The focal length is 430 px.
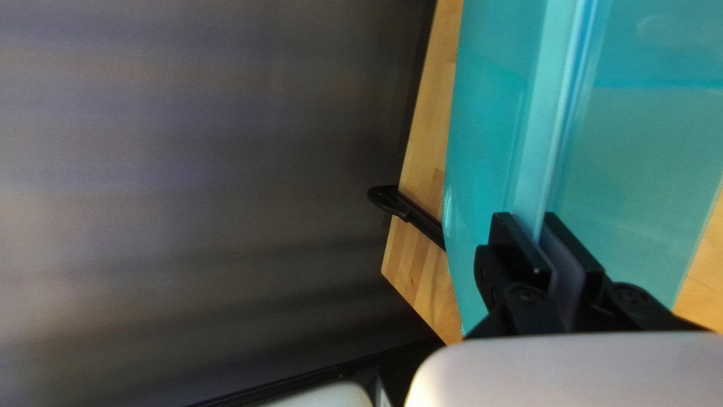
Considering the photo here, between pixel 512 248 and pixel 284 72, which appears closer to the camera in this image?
pixel 512 248

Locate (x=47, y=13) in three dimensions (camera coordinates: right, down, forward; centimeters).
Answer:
(-37.5, -22.7, 51.2)

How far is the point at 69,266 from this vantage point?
2.022 ft

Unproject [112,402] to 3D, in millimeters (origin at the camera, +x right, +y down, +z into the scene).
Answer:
(-427, 341, 726)

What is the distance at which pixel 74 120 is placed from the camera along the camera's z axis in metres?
0.56

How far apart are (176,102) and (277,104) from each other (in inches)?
5.88

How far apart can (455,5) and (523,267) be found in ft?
1.67

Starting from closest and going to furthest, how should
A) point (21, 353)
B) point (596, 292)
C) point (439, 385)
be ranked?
point (439, 385) < point (596, 292) < point (21, 353)

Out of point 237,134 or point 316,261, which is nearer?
point 237,134

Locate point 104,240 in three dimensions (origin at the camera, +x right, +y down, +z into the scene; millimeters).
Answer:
(-378, 54, 627)

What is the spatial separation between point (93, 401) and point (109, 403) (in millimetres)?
26

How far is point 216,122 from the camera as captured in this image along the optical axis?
648 millimetres

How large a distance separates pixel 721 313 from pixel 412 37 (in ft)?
1.95

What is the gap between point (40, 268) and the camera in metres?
0.60

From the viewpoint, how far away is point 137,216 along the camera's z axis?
0.64m

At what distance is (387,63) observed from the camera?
74.7 centimetres

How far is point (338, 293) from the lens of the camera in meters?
0.88

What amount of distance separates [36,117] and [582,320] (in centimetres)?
64.7

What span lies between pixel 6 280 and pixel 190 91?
1.188 ft

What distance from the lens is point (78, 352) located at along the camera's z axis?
0.67 m

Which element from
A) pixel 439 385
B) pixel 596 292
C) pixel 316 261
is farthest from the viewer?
pixel 316 261

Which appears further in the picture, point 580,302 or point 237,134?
point 237,134

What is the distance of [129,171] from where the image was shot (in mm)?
613
